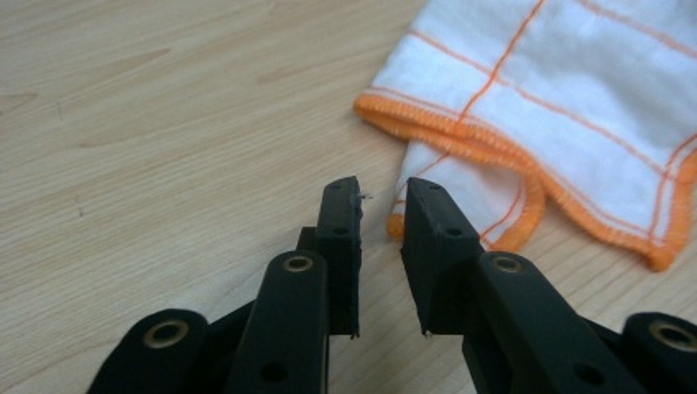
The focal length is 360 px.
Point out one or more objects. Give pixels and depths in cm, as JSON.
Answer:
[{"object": "cloth", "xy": [558, 91], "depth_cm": 16.5}]

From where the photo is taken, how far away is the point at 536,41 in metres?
0.17

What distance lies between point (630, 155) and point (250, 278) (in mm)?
168

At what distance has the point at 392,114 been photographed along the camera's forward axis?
0.510ft

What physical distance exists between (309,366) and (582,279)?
0.12 m

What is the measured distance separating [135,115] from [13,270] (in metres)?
0.09

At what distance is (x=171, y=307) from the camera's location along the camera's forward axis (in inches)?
5.14

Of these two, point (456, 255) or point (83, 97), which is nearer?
point (456, 255)

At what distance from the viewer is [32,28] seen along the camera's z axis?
224mm

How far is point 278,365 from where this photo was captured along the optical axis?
49 mm

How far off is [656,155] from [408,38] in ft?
0.40

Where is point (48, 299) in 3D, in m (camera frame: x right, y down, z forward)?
(-0.113, 0.039, 0.133)

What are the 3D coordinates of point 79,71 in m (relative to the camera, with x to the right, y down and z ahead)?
(-0.153, -0.072, 0.201)

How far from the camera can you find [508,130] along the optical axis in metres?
0.15

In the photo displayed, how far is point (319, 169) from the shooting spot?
161mm

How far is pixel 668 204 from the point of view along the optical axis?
0.14 meters

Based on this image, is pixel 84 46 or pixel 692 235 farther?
pixel 84 46

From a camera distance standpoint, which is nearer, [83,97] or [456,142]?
[456,142]
